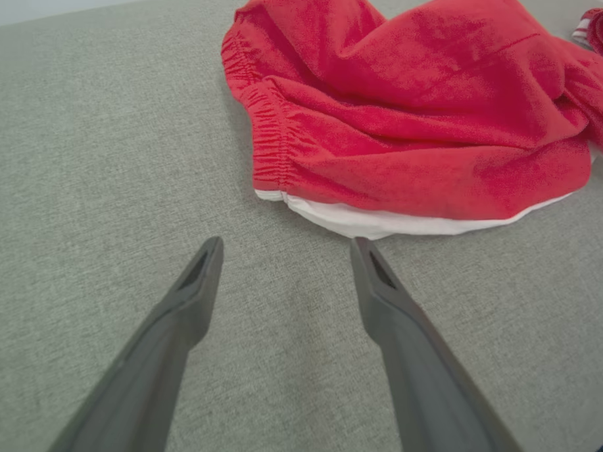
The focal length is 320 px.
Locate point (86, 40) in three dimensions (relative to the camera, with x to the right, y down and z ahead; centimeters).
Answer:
(-16.4, -14.2, 22.5)

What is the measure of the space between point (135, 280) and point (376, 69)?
0.502 feet

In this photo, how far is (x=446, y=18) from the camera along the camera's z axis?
14.9 centimetres

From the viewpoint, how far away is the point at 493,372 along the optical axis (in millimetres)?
155

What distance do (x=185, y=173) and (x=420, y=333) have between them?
0.462 feet

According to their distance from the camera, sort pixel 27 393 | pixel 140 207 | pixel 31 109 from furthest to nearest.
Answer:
pixel 31 109 > pixel 140 207 > pixel 27 393

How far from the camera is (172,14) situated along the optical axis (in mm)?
256

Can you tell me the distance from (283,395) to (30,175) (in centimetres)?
16.7

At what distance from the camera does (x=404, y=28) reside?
0.505 ft

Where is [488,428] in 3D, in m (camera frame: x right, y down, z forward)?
(0.031, 0.034, 0.055)

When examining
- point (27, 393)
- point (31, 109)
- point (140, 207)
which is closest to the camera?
point (27, 393)

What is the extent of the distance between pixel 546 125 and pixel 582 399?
0.443 ft

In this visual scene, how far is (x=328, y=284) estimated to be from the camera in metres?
0.16

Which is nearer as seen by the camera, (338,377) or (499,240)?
(338,377)

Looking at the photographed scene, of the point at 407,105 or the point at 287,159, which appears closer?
the point at 287,159

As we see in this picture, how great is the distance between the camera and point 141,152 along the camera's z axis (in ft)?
0.56

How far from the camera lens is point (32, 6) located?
30.1cm

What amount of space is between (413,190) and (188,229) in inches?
4.26

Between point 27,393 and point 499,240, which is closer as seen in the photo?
point 27,393

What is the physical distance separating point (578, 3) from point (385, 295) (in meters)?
0.56

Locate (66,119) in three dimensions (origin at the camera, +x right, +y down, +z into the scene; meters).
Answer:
(-0.140, -0.063, 0.178)

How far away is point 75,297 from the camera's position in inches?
5.22

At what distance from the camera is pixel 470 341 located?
0.16 metres
